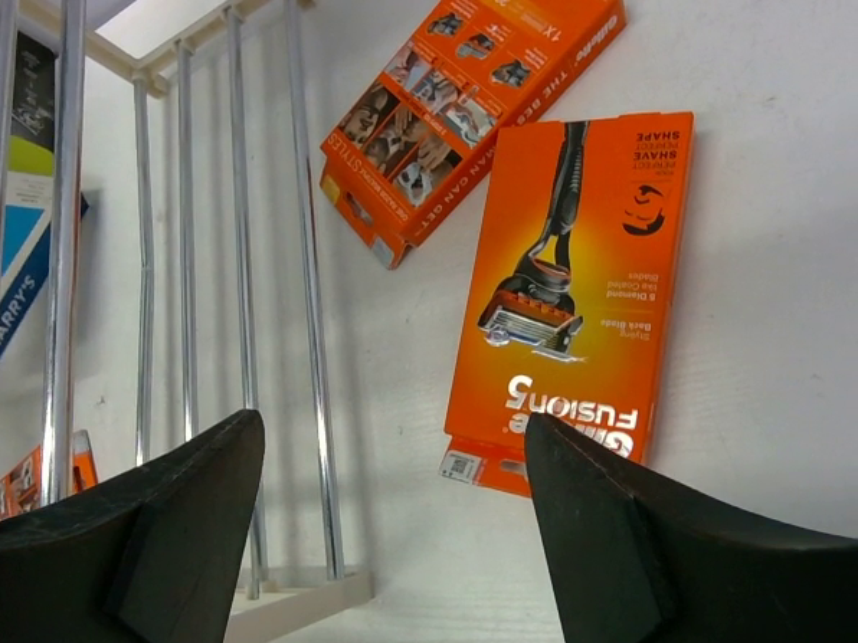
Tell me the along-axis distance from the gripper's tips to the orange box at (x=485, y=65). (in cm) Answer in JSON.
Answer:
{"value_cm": 24.8}
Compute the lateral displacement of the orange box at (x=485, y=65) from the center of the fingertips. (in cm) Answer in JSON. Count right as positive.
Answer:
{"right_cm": 5.5}
